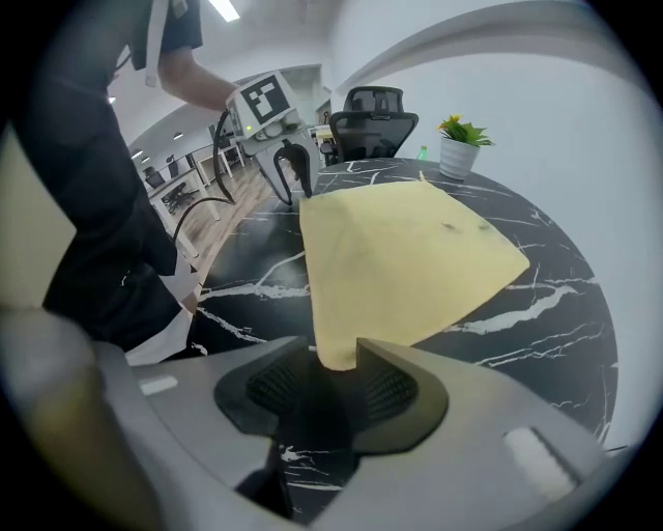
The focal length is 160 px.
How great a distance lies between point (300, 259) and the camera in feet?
0.582

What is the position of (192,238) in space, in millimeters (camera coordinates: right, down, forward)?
(-1847, -311, 1598)

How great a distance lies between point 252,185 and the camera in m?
2.518

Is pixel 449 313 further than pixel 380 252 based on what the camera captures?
No

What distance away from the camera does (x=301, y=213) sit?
0.816 ft

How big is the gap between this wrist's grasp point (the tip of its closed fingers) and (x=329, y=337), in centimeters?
1.3

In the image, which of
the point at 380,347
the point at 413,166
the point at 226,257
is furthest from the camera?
the point at 413,166

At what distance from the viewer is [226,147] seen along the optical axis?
3.043 metres

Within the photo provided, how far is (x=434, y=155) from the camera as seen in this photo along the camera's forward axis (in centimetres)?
89.2

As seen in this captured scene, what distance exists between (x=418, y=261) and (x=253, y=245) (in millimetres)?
213

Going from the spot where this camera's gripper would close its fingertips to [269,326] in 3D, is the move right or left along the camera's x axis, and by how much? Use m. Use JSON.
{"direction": "left", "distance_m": 0.050}

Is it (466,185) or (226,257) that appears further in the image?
(466,185)

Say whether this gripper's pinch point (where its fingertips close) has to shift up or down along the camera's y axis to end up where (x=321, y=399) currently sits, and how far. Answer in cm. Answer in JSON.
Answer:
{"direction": "down", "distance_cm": 4.2}

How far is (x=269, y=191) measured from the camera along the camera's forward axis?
2182 millimetres

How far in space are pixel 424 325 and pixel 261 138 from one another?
0.973 ft

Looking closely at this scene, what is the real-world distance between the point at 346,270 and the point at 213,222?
2.355 metres

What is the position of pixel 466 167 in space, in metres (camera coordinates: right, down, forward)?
(0.332, -0.238, 0.287)

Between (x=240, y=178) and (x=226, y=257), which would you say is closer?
(x=226, y=257)

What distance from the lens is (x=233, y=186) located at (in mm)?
2682

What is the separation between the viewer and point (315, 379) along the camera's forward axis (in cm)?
9.7

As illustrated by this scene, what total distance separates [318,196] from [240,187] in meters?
3.155

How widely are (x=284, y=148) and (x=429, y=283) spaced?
10.86 inches

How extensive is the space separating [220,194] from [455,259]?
3511mm

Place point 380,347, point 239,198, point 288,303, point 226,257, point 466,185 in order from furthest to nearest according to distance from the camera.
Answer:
point 239,198 > point 466,185 > point 226,257 > point 288,303 > point 380,347

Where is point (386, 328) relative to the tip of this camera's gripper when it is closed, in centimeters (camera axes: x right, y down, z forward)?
(4.9, 0.0, 1.0)

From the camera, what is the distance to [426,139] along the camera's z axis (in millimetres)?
888

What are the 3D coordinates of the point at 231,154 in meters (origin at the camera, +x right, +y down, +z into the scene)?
(-3.048, -3.193, 3.571)
